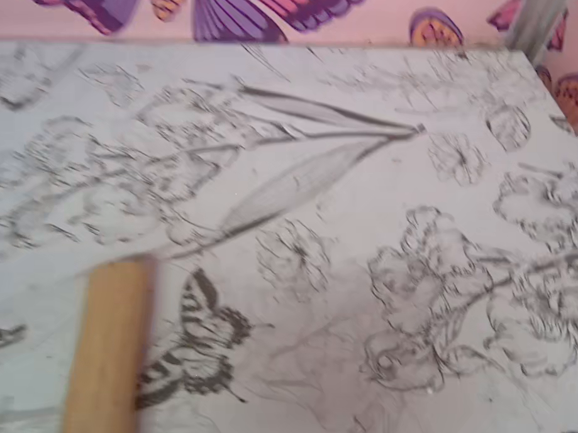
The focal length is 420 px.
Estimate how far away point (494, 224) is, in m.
0.346
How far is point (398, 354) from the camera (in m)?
0.274
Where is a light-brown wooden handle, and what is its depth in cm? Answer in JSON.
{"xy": [119, 301], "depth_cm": 24.8}
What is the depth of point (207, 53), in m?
0.425
